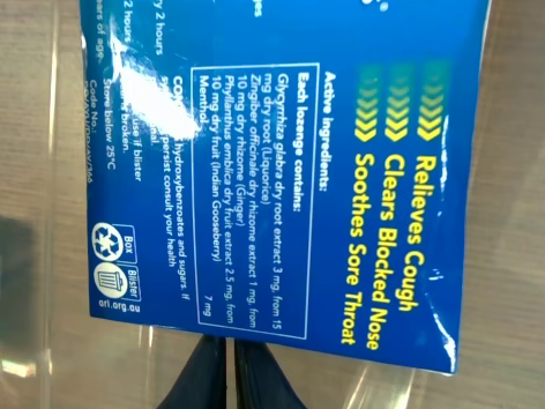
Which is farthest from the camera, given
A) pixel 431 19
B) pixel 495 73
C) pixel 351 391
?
pixel 351 391

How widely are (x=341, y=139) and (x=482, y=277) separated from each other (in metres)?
0.115

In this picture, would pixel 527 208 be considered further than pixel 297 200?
Yes

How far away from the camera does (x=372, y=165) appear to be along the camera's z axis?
67mm

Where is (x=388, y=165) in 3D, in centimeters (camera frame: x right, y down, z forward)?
(2.0, -0.7, 6.7)

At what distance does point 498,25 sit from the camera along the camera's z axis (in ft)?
0.449

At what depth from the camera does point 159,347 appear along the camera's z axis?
6.57 inches

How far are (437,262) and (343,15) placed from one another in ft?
0.151

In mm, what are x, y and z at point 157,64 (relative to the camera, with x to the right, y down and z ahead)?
(-22, -26, 68)

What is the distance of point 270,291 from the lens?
7.4 cm

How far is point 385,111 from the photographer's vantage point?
0.216ft

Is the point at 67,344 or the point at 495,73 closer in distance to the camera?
the point at 495,73

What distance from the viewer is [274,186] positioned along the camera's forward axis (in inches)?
2.74

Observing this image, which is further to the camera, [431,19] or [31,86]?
[31,86]

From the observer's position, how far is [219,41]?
0.220 ft

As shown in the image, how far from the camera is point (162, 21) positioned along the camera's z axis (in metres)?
0.067

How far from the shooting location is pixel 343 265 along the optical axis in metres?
0.071

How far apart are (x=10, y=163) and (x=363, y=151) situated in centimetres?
16.4

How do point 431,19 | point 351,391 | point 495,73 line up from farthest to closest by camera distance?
point 351,391 > point 495,73 > point 431,19

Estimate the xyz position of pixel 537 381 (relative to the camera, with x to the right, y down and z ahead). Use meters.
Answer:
(0.103, 0.069, 0.155)

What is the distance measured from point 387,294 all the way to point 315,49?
0.046 m

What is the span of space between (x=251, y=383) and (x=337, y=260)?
2.6 cm

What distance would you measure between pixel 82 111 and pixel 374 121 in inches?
5.30
